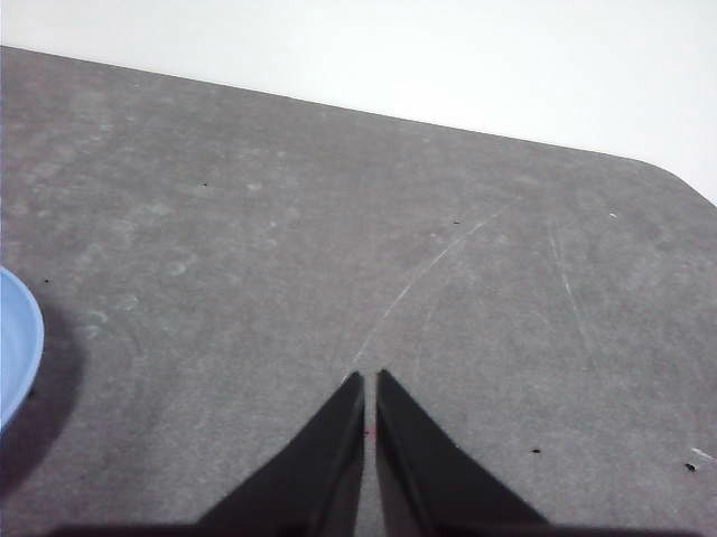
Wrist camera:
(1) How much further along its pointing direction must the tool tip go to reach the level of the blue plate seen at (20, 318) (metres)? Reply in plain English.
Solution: Measured along the approach axis, the fingertips are short of the blue plate by 0.120 meters.
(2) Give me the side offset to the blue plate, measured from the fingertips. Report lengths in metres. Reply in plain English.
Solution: Lining my fingers up with the blue plate takes a sideways move of 0.171 meters left.
